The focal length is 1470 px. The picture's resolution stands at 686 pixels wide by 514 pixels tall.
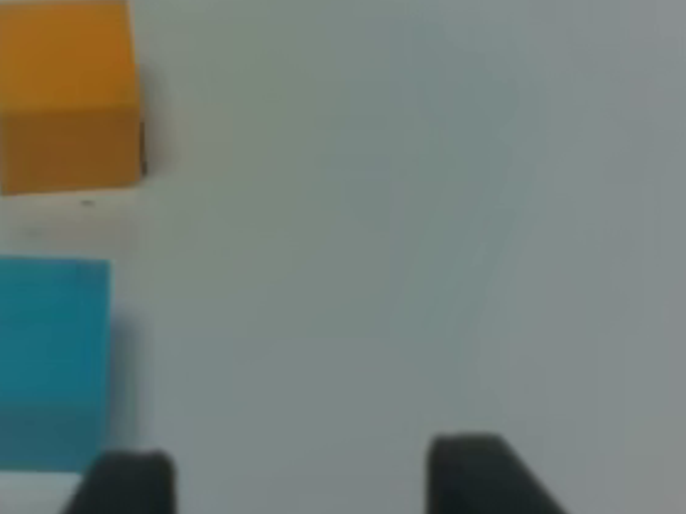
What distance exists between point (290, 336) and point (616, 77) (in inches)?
5.85

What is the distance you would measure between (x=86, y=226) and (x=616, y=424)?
156 millimetres

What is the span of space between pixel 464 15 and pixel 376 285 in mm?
114

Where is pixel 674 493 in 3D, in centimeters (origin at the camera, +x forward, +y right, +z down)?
(39.7, 8.5, 6.0)

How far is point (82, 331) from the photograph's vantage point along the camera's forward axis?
361mm

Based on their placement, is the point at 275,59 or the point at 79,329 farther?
the point at 275,59

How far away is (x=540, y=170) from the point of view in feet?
1.492

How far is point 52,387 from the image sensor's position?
352 millimetres

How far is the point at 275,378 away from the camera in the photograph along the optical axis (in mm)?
401

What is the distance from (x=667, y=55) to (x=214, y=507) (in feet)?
0.723

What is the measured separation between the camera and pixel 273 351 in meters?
0.405

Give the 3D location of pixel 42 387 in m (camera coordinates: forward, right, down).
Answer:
(0.352, -0.072, 0.031)

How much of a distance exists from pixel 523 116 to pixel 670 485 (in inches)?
4.99

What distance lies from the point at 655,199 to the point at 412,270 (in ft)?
0.265

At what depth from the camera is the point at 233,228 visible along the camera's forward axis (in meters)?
0.427

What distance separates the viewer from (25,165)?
0.412 metres

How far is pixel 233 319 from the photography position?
16.12 inches

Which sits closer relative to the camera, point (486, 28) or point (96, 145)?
point (96, 145)

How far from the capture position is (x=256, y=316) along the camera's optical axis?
41.1 centimetres

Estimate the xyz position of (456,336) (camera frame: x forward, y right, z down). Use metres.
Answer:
(0.416, 0.031, 0.022)

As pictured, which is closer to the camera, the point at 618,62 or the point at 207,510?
the point at 207,510
